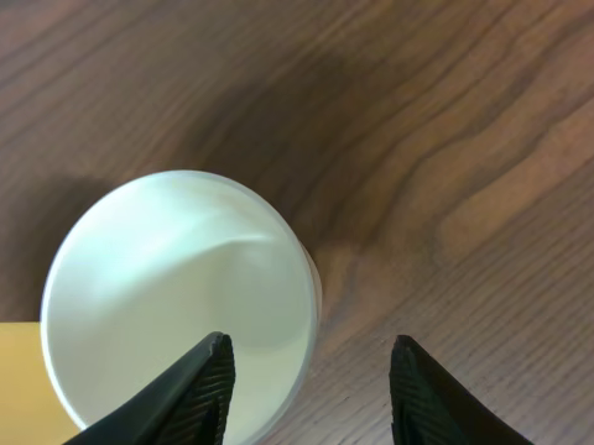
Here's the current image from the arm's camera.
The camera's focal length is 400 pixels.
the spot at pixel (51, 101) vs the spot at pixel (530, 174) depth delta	58mm
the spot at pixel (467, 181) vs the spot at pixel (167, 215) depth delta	37mm
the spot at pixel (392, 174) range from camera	179mm
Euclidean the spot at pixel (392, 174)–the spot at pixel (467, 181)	32mm
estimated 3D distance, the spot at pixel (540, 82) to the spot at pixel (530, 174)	41mm
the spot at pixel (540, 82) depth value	170mm
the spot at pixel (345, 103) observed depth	188mm
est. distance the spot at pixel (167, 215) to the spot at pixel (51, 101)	145mm
